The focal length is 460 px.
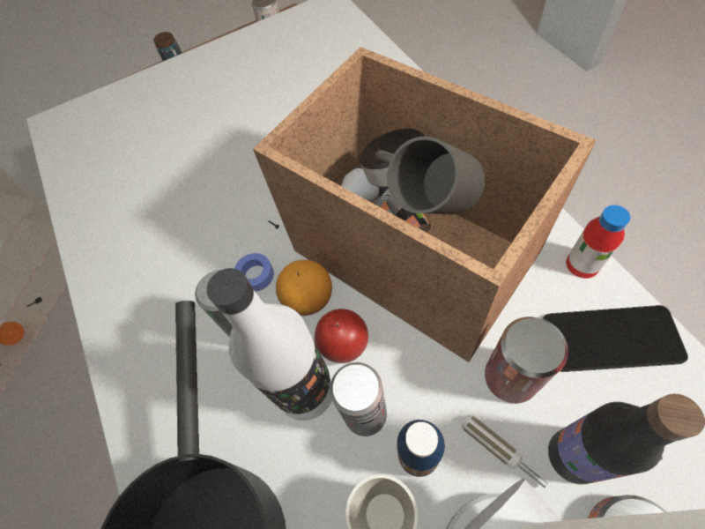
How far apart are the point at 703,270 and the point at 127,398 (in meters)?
1.710

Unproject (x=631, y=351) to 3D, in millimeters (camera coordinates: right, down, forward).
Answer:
(345, 107, 566)

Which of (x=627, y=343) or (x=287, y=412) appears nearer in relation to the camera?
(x=287, y=412)

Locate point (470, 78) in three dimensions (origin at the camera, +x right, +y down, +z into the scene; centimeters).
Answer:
(52.6, -83.0, 204.9)

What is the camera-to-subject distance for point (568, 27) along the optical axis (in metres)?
1.972

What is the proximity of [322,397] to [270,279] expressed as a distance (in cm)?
20.9

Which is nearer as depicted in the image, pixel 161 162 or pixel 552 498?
pixel 552 498

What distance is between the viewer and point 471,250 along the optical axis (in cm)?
66.4

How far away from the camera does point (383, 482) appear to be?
1.540ft

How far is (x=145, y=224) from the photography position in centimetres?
75.1

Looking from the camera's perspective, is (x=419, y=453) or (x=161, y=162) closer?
(x=419, y=453)

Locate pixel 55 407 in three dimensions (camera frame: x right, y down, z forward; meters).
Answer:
(-0.967, 0.467, 1.494)

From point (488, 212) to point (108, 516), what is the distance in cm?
57.2

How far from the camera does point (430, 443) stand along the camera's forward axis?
43.6 cm

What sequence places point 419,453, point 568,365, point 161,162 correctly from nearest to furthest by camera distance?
1. point 419,453
2. point 568,365
3. point 161,162

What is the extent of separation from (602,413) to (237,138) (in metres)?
0.699

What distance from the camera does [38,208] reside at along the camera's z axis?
1.582m

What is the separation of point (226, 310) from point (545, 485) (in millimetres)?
403

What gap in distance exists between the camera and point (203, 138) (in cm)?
83.5

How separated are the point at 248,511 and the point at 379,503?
0.150m

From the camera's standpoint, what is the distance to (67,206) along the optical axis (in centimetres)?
78.8

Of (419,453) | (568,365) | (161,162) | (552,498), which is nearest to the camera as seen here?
(419,453)

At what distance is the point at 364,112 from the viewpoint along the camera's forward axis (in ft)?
2.091
